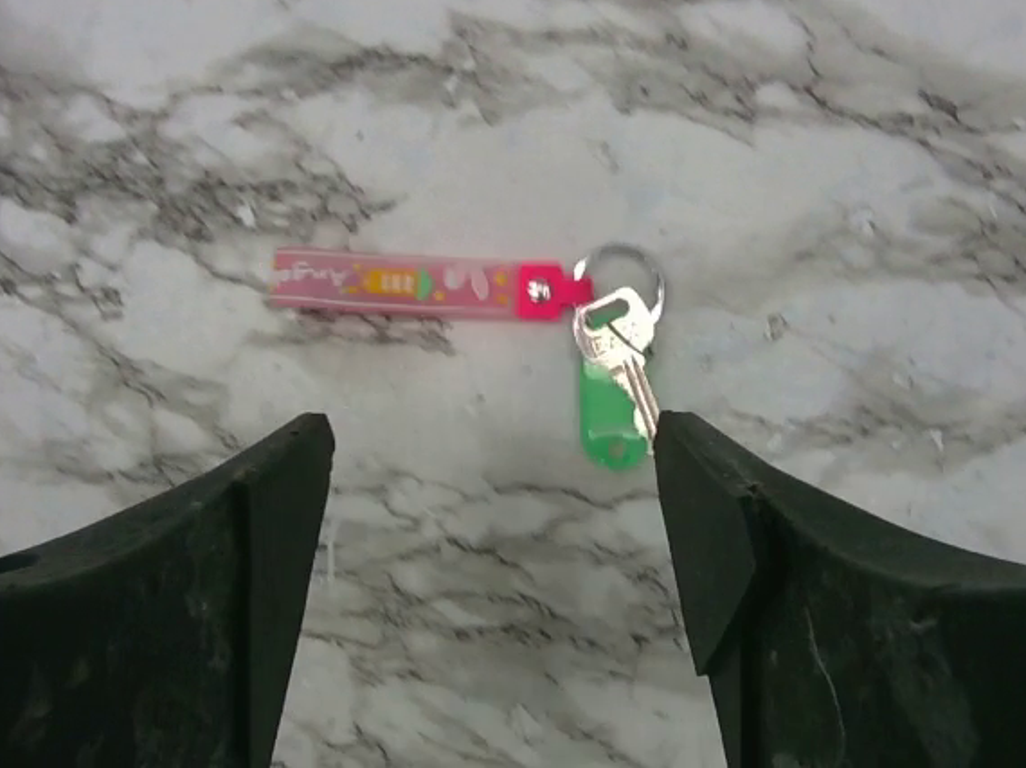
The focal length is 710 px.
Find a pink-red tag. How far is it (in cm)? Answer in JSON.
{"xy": [414, 285], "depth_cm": 23.6}
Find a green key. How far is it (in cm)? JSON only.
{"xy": [616, 405], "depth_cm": 22.5}
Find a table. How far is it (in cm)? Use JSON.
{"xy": [846, 85], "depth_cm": 23.5}
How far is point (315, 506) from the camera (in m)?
0.137
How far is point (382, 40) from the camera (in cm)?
25.6
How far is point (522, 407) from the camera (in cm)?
22.9
